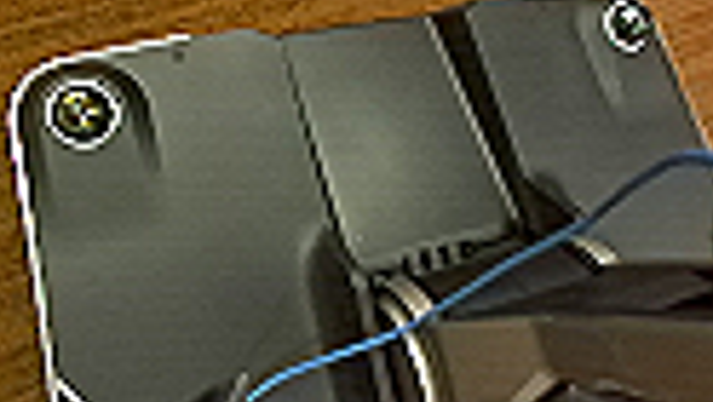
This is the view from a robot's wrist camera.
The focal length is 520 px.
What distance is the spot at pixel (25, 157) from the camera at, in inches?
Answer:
15.3in.
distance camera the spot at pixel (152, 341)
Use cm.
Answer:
38.6cm.
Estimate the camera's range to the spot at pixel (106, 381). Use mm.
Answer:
374mm.
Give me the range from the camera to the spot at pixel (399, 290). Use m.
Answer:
0.365m.
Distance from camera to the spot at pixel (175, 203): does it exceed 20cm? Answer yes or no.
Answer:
Yes.
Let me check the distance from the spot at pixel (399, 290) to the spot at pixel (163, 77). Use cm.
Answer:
26.2cm.
